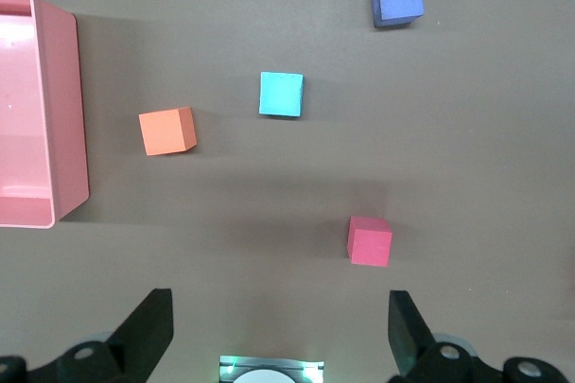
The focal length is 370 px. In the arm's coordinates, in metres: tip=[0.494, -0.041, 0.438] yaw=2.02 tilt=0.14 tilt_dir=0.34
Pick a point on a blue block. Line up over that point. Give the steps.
Blue block: at (280, 87)
Where the gripper would land: (303, 137)
Offset right in the image: about -0.029 m
Offset up in the image: about 0.082 m
Image right, in the arm's axes = (cos(yaw), sin(yaw)) = (cos(2.02), sin(2.02)) = (-0.434, 0.901)
Image up, in the arm's axes = (-sin(yaw), cos(yaw)) = (-0.901, -0.434)
Move = offset right * image right + offset up * image up = -0.029 * (-0.434, 0.901) + 0.082 * (-0.901, -0.434) = (-0.061, -0.062) m
Goal = tip + move = (0.494, -0.041) + (-0.061, -0.062) = (0.433, -0.103) m
Length of the move = sqrt((-0.061)^2 + (-0.062)^2) = 0.087 m
Lined up before moving (within 0.02 m)? 0.087 >= 0.02, so no
